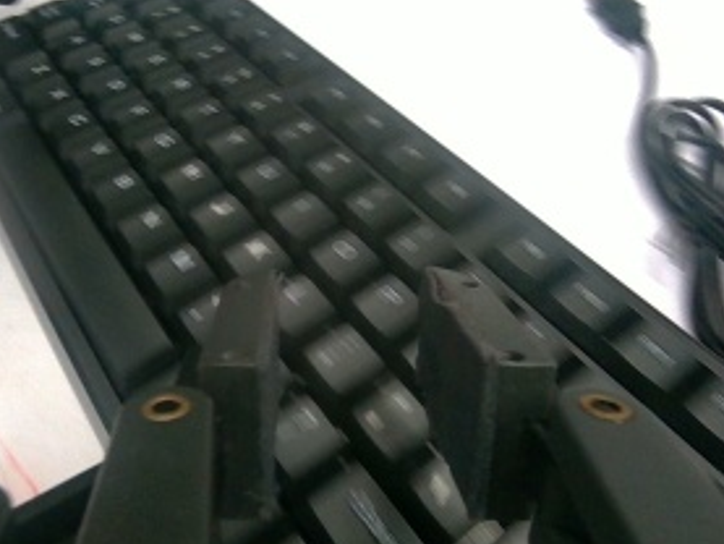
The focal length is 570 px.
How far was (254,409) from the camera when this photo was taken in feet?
0.238

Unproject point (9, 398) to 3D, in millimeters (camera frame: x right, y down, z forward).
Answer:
(-96, 35, 144)

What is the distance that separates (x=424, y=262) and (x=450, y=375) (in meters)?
0.070

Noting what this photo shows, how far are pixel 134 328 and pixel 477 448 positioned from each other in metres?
0.096

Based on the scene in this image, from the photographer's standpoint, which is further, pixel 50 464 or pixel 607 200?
pixel 607 200

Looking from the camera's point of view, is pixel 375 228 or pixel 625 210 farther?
pixel 625 210

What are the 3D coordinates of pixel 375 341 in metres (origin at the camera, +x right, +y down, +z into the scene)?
(0.003, 0.017, 0.141)

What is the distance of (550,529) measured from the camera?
0.074 m

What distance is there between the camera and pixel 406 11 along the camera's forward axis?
27.2 centimetres

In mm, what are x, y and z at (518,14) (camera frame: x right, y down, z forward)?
(72, -119, 275)

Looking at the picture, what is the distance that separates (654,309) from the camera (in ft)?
0.489

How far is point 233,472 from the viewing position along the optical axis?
75mm

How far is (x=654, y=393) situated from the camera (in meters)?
0.135

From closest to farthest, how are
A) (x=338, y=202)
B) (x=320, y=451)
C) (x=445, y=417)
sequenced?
(x=445, y=417) < (x=320, y=451) < (x=338, y=202)

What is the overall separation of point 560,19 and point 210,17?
159 millimetres

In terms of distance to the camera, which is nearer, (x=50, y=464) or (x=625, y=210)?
(x=50, y=464)

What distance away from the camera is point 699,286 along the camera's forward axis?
0.178m

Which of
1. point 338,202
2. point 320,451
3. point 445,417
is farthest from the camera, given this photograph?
point 338,202

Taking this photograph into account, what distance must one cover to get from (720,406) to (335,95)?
0.140 m

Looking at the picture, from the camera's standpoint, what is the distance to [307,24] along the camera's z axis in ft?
0.856

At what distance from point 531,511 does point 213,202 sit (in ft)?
0.394

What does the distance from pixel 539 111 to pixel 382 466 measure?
0.165 meters

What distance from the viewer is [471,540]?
11.3 centimetres
